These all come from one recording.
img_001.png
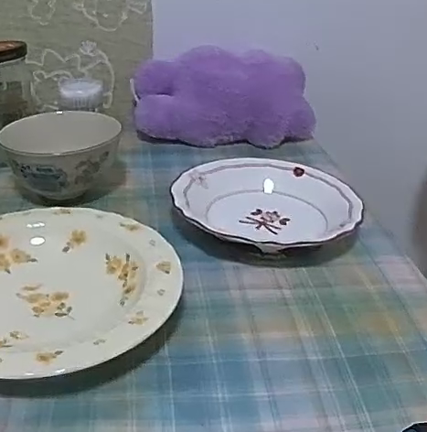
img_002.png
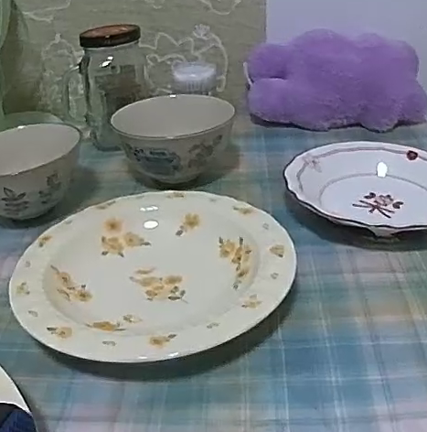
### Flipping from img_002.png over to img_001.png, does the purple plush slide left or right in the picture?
Left

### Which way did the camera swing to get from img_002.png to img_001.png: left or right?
Right

